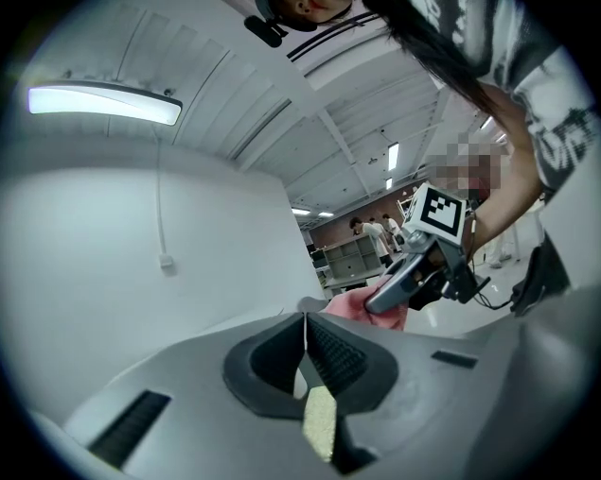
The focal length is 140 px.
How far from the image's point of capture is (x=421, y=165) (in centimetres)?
373.8

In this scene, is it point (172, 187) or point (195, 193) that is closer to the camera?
point (172, 187)

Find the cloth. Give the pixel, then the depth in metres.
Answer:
(350, 305), 0.183 metres

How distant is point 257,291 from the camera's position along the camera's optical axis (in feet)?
4.674

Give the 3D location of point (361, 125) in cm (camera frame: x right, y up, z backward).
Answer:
(100.1, 191.2, -187.5)

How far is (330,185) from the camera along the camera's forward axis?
376.8cm

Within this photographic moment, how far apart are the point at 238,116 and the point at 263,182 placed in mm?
1082

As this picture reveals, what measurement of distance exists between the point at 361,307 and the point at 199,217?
1.488 metres

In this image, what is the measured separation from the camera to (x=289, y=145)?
199.0cm

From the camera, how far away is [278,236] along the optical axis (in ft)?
6.670

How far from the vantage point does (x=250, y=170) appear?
80.82 inches

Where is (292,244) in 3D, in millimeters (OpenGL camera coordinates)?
(-119, -67, -2229)

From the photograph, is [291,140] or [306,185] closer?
[291,140]

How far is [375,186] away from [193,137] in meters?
5.296

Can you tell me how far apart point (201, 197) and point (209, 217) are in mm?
239

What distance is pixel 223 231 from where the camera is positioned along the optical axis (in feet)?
4.480

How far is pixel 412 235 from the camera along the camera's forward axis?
0.172m

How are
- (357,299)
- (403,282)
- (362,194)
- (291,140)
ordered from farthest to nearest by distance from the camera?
1. (362,194)
2. (291,140)
3. (357,299)
4. (403,282)
